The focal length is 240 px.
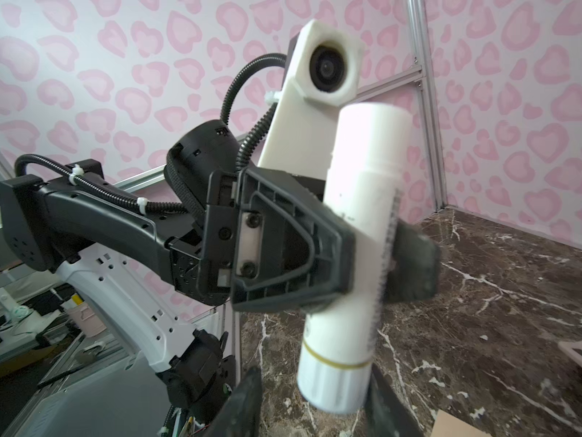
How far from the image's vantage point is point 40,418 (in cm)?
62.0

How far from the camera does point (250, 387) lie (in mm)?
79

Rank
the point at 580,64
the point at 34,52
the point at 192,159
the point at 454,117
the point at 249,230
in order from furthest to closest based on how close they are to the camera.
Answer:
the point at 454,117 → the point at 34,52 → the point at 580,64 → the point at 192,159 → the point at 249,230

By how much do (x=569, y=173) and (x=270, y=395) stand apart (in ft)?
2.299

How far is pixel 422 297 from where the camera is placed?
2.77 inches

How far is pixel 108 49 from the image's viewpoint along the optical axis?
0.558m

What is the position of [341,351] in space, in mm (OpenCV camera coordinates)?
(15, 37, 72)

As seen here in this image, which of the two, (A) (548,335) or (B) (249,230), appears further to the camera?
(A) (548,335)

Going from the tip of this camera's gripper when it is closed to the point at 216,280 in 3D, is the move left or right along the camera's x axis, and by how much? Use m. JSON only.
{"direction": "left", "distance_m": 0.047}

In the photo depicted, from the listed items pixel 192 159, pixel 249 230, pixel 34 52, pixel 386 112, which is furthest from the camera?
pixel 34 52

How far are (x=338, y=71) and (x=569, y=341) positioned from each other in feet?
1.595

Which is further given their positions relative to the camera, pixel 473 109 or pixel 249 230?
pixel 473 109

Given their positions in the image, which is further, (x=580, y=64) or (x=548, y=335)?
(x=580, y=64)

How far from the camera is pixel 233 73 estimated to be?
2.022 feet

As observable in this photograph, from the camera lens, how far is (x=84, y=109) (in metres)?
0.575

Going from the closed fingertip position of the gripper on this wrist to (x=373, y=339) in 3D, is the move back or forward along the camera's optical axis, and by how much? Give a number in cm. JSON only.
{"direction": "back", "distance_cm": 2.0}

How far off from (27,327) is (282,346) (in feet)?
3.624

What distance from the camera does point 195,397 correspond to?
1.279 ft

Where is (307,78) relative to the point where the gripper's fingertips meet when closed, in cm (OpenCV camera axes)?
(0.2, -11.8, 3.1)

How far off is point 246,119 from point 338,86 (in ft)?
1.843

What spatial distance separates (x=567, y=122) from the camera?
42.2 cm

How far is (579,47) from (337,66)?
22.12 inches

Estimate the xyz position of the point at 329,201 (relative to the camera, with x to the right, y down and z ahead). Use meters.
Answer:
(0.013, -0.005, 0.078)

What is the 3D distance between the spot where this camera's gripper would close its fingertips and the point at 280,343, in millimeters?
485

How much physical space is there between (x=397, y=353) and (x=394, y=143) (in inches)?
17.35

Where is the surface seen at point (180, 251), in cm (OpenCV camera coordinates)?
(-10.3, 2.9, 24.2)

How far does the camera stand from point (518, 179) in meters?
0.539
